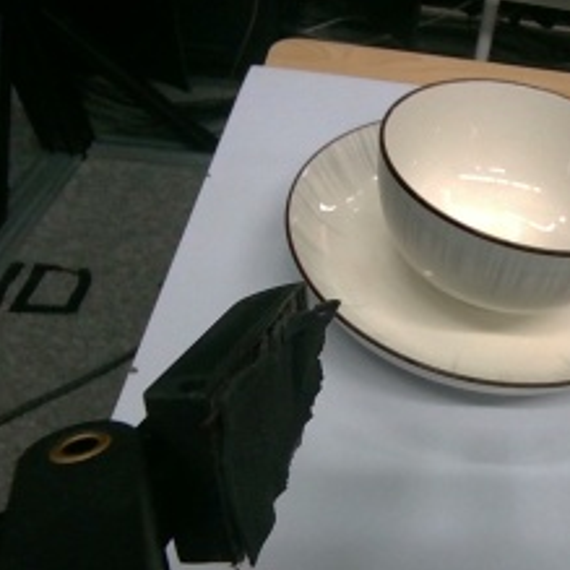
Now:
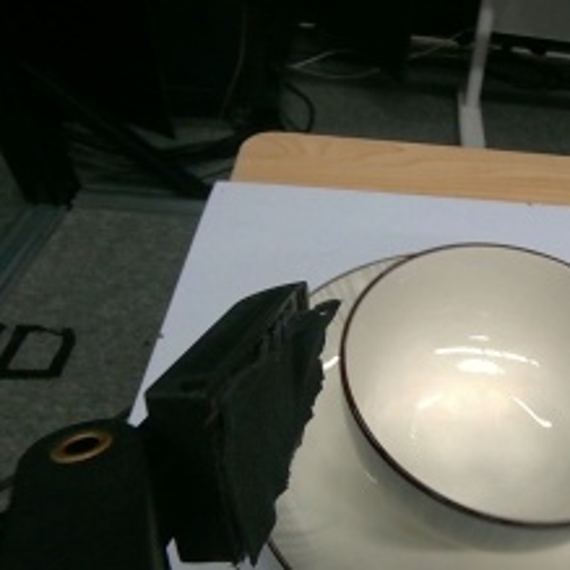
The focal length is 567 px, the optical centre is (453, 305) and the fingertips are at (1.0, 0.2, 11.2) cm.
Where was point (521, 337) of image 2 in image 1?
[532, 166]
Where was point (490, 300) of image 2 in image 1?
[504, 132]
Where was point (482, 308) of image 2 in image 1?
[498, 139]
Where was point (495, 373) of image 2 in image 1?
[508, 196]
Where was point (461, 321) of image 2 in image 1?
[480, 150]
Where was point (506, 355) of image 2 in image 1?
[517, 184]
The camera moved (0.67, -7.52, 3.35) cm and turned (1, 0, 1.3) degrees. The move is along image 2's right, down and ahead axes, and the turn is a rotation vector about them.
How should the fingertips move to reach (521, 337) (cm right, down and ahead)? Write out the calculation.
Match in image 1: (532, 166)
Lens distortion: small
Without the rotation = (532, 166) rotated by (-1, 0, -1.3) degrees = (529, 175)
Disparity in y = 175 - 337 = -162 px
Pixels from centre = 175 - 305 = -130 px
Depth = (focal length · move down - pixels from centre · move ahead) / disparity = (567 · (-7.52) - (-130) · 3.35) / (-162) = (-4263.84 - (-435.5)) / (-162) = -3828.34 / (-162) = 23.6 cm
Right of the camera = (x - centre x) · depth / focal length = (521 - 453) · 23.6 / 567 = 2.8 cm
Down from the camera = (y - centre y) · depth / focal length = (337 - 305) · 23.6 / 567 = 1.3 cm
From the fingertips = (right, down, depth) - fingertips = (2.8, 1.3, 23.6) - (1.0, 0.2, 11.2) = (1.8, 1.1, 12.4) cm
If I closed now, would that point be between the fingertips? no
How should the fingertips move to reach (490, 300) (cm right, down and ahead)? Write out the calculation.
Match in image 1: (504, 132)
Lens distortion: small
Without the rotation = (504, 132) rotated by (-1, 0, -1.3) degrees = (500, 142)
Disparity in y = 142 - 300 = -158 px
Pixels from centre = 142 - 305 = -163 px
Depth = (focal length · move down - pixels from centre · move ahead) / disparity = (567 · (-7.52) - (-163) · 3.35) / (-158) = (-4263.84 - (-546.05)) / (-158) = -3717.79 / (-158) = 23.5 cm
Right of the camera = (x - centre x) · depth / focal length = (490 - 453) · 23.5 / 567 = 1.5 cm
Down from the camera = (y - centre y) · depth / focal length = (300 - 305) · 23.5 / 567 = -0.2 cm
From the fingertips = (right, down, depth) - fingertips = (1.5, -0.2, 23.5) - (1.0, 0.2, 11.2) = (0.5, -0.4, 12.3) cm
If I closed now, would that point be between the fingertips? no
